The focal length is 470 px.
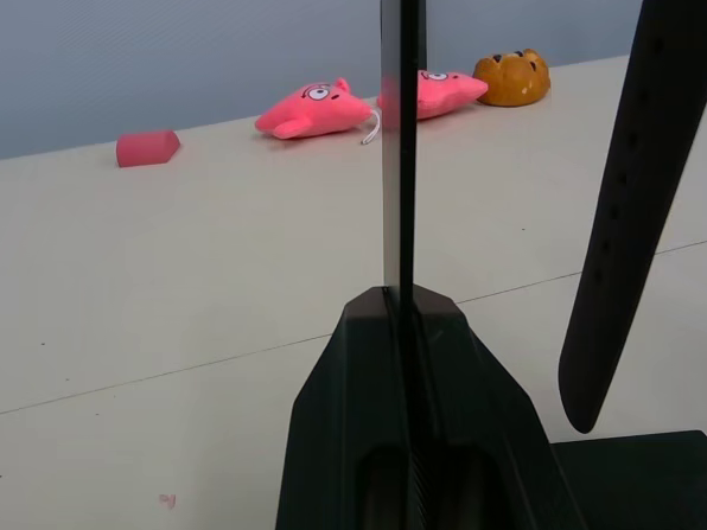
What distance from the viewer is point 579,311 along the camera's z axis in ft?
0.275

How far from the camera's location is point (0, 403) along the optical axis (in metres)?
0.217

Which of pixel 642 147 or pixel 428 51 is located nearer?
pixel 642 147

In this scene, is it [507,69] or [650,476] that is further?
[507,69]

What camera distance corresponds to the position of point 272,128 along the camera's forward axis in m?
0.470

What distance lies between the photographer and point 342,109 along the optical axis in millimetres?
459

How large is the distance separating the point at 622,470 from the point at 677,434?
0.093 feet

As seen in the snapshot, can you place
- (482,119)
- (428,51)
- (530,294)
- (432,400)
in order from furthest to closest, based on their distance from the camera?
(428,51), (482,119), (530,294), (432,400)

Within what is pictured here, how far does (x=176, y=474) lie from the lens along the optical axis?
7.00 inches

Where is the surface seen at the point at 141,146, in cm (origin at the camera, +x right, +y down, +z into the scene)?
(-21.3, -11.9, 46.8)

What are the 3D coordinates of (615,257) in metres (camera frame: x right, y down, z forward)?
(0.042, -0.001, 0.074)

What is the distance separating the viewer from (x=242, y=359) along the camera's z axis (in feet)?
0.741

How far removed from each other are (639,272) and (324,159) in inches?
14.79

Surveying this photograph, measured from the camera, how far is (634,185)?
0.067m

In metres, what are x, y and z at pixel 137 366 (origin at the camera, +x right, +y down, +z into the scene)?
(-0.106, 0.050, 0.229)

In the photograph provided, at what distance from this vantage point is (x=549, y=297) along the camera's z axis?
24.0 centimetres

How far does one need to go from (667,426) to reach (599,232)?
0.458 ft

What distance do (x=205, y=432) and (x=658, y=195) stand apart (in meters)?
0.182

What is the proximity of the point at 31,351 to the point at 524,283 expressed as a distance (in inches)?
10.41

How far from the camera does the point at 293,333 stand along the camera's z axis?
238 mm

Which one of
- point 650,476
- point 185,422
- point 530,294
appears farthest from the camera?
point 530,294

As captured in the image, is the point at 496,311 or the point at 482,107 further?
the point at 482,107

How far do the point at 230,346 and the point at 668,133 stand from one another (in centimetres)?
21.0
